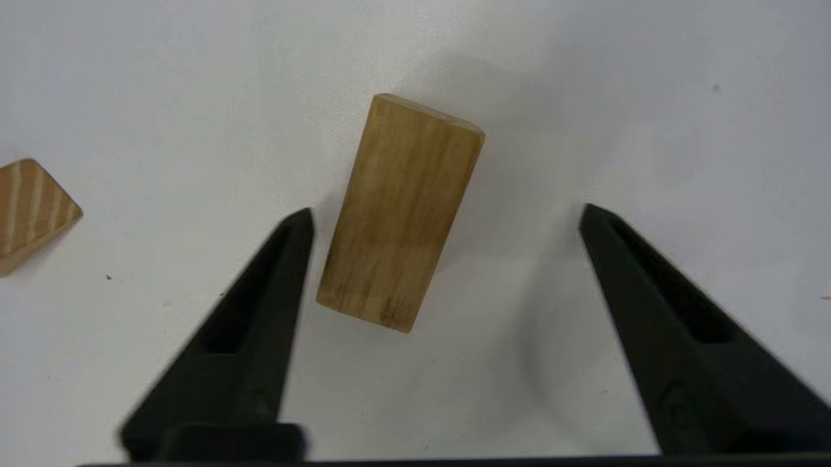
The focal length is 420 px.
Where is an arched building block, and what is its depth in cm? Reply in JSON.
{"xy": [399, 215], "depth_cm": 10.8}
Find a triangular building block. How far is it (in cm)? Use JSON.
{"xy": [30, 215], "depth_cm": 14.0}
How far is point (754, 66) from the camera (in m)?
0.118
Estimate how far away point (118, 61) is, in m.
0.129
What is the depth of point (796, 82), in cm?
11.9
